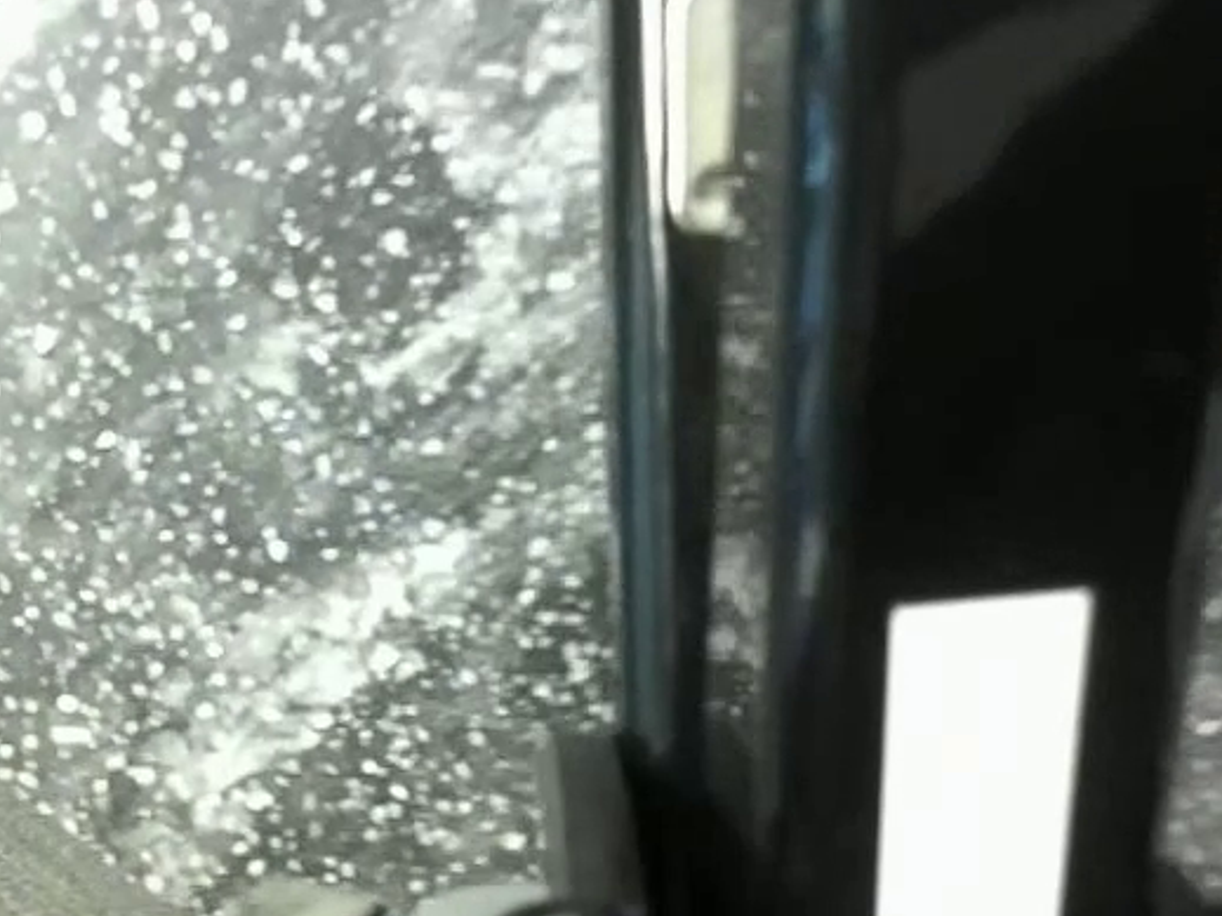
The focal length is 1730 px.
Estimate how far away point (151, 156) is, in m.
0.22
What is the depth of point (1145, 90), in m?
0.09
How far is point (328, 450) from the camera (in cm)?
23.3
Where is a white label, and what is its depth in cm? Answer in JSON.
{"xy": [983, 669], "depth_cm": 10.9}
